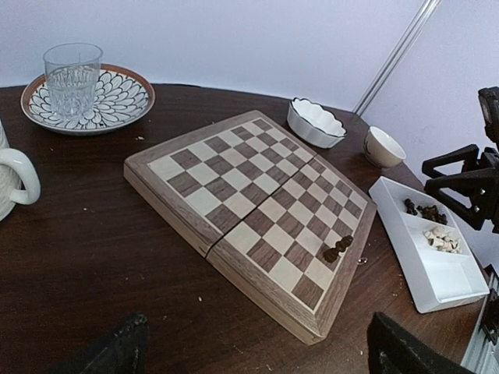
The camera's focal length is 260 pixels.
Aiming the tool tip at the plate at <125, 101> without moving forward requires 21.4 centimetres left and 7.2 centimetres up.
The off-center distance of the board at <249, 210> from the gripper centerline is 1.1 centimetres left.
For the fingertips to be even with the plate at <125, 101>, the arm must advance 32.8 centimetres.
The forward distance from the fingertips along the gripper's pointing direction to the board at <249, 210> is 20.0 centimetres.
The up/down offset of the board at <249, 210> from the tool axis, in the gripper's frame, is 5.2 centimetres down.
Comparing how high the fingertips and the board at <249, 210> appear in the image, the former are lower.
